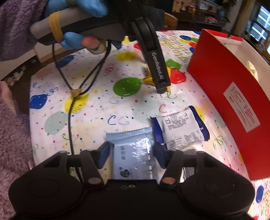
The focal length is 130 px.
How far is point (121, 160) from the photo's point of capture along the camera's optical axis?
130 mm

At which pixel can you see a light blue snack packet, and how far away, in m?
[131, 149], 0.136 m

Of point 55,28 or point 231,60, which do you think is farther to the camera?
point 231,60

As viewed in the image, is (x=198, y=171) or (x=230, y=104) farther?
(x=230, y=104)

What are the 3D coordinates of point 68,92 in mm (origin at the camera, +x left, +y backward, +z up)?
(121, -214, 42)

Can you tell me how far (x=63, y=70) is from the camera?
0.801 ft

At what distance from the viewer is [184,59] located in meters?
0.27

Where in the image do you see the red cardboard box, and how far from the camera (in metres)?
(224, 95), 0.173 metres

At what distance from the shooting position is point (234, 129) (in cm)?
17.0

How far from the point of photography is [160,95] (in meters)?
0.21

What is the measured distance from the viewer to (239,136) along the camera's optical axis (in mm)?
160

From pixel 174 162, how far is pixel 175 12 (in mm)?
2676

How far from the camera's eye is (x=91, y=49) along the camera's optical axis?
5.94 inches

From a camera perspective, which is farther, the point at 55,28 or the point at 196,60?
the point at 196,60

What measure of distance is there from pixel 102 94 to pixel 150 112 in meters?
0.09

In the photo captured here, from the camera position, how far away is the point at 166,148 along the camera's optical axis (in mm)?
163

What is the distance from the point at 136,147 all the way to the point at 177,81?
0.16 metres

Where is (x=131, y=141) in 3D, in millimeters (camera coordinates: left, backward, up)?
(1, -141, -29)

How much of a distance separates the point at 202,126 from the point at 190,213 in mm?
161
